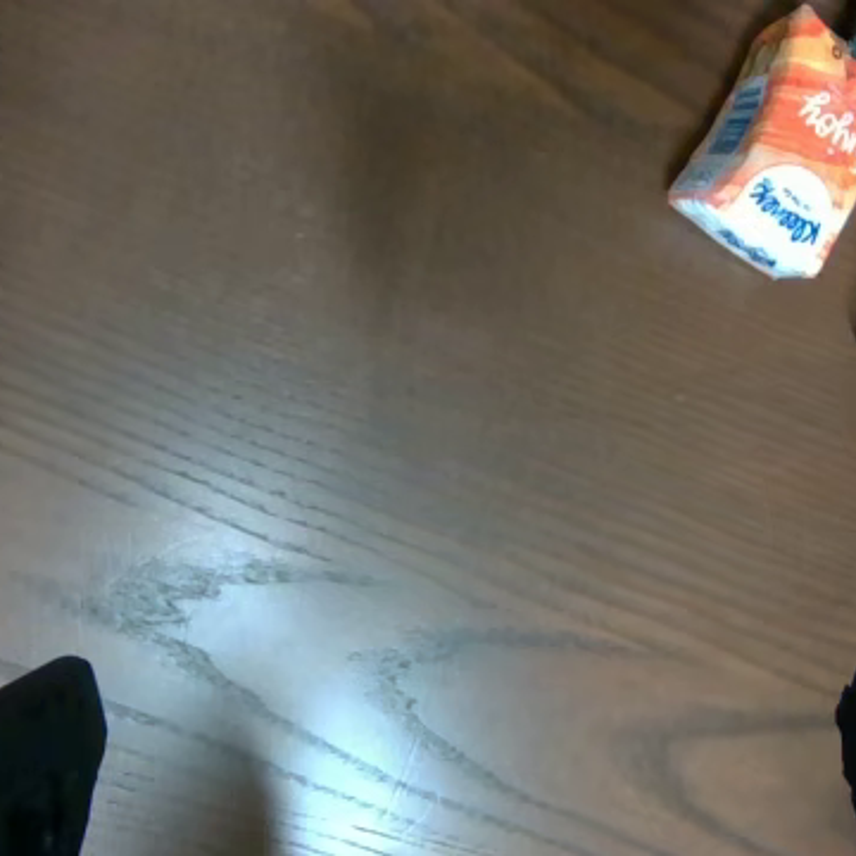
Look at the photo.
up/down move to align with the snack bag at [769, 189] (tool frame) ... 0.03 metres up
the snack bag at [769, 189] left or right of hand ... right
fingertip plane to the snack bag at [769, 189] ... 0.19 metres
